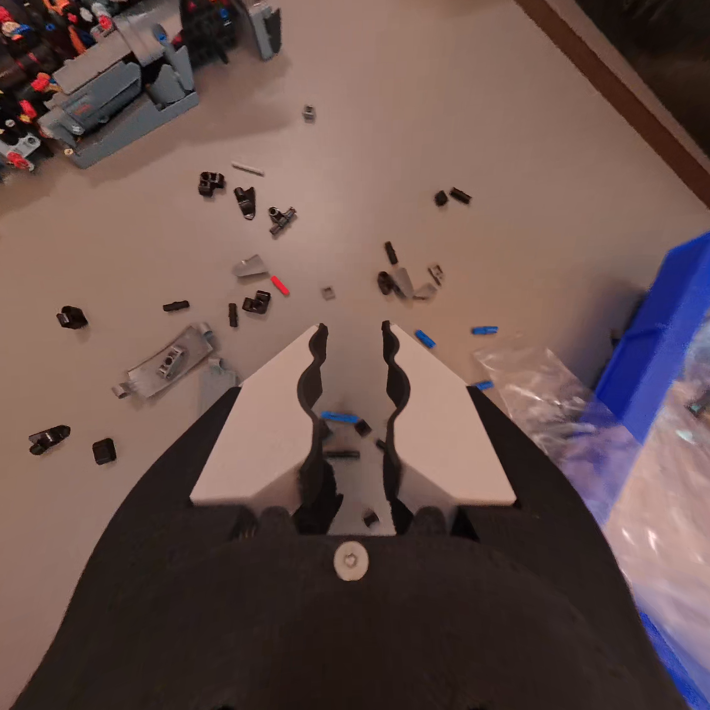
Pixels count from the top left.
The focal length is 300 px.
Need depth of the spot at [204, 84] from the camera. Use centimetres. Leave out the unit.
23.0

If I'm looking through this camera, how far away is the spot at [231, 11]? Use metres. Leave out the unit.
0.221

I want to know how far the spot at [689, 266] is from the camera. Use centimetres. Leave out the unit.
16.6

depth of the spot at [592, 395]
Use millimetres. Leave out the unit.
167

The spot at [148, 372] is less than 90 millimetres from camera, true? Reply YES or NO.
NO.

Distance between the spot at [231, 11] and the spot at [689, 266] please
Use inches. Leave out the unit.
13.8

